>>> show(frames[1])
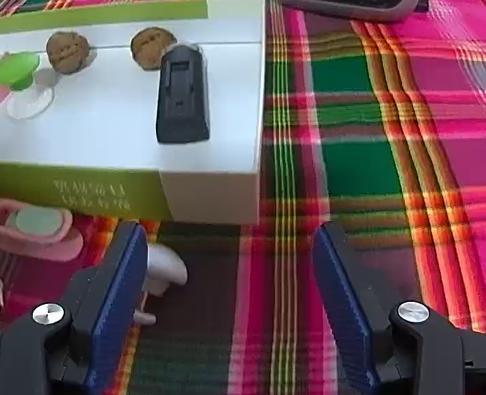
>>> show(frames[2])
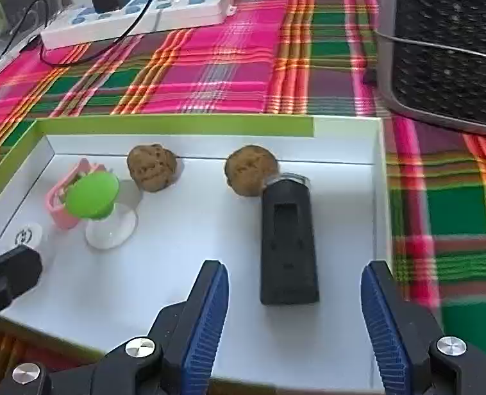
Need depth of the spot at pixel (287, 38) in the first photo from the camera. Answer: 27.5 centimetres
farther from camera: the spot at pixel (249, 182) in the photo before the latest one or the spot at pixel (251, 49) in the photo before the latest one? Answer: The spot at pixel (251, 49) in the photo before the latest one
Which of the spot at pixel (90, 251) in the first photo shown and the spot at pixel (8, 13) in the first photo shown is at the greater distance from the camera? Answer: The spot at pixel (8, 13) in the first photo shown
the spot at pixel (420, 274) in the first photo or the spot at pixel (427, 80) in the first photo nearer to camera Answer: The spot at pixel (420, 274) in the first photo
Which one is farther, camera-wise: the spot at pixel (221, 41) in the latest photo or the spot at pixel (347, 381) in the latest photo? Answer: The spot at pixel (221, 41) in the latest photo
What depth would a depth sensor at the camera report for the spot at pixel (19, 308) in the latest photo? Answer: 19.4 centimetres
